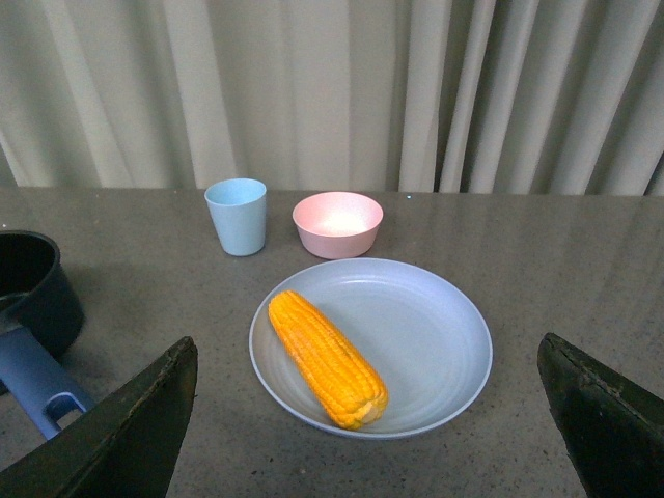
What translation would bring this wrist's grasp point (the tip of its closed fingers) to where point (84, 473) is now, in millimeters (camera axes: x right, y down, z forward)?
(-45, 10, -40)

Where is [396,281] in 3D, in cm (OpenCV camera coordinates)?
(7.4, 3.2, 47.2)

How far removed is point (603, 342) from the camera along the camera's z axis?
0.42 m

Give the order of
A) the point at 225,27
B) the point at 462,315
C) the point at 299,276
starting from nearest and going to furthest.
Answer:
1. the point at 462,315
2. the point at 299,276
3. the point at 225,27

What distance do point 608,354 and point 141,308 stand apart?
0.49 meters

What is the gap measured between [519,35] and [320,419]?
1.764ft

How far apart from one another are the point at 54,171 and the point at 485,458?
805 mm

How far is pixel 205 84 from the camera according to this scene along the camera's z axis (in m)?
0.60

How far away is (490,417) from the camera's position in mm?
345

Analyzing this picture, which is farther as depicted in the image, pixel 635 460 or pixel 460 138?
pixel 460 138

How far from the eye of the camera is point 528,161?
26.51 inches

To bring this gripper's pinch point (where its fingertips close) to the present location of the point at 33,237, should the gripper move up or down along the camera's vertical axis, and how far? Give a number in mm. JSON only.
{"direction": "up", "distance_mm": 40}

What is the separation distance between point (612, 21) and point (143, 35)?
66.2cm

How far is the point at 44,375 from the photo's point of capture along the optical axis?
269 millimetres

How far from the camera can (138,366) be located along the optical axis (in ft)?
1.28

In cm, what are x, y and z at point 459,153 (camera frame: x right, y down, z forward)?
(20.2, -16.1, 65.7)

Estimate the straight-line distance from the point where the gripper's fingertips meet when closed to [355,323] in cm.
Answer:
33.6

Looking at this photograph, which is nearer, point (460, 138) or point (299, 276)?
point (299, 276)

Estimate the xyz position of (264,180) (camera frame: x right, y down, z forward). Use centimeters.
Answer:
(-12.2, -13.2, 73.7)

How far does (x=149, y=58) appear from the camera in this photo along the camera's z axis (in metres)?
0.62

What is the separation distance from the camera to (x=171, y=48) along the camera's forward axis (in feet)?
1.93

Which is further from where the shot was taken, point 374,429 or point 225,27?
point 225,27

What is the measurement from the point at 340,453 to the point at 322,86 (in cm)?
49.2

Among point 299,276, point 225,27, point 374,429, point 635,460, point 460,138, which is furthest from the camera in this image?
point 460,138

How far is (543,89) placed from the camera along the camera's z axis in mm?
603

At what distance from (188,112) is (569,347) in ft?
2.15

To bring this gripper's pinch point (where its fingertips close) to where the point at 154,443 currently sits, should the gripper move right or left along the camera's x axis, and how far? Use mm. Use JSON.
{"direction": "left", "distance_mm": 42}
